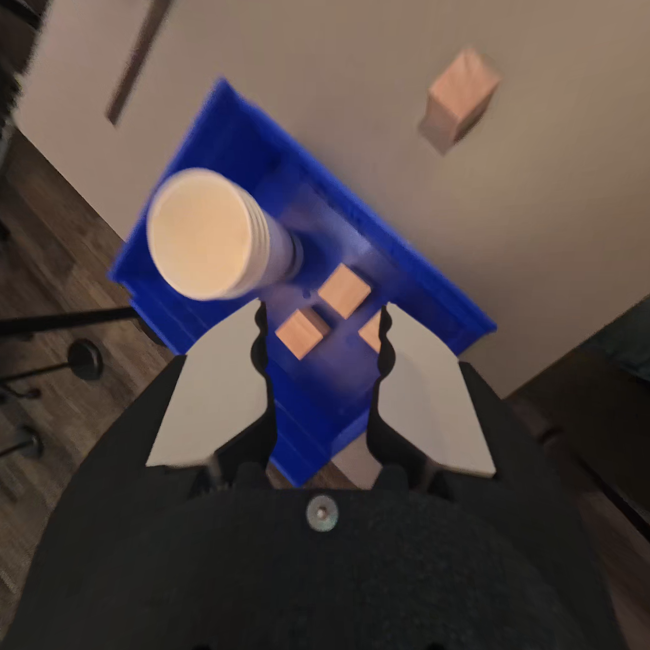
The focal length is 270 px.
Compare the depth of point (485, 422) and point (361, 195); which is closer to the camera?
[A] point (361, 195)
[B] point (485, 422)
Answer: [B]
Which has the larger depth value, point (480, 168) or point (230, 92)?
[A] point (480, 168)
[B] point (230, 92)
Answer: [A]
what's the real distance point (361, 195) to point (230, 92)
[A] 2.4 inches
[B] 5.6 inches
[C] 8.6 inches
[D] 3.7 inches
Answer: [B]
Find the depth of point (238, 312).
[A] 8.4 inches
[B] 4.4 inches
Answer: [B]
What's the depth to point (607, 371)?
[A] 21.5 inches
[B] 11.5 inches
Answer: [B]
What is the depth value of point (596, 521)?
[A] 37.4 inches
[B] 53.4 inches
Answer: [A]
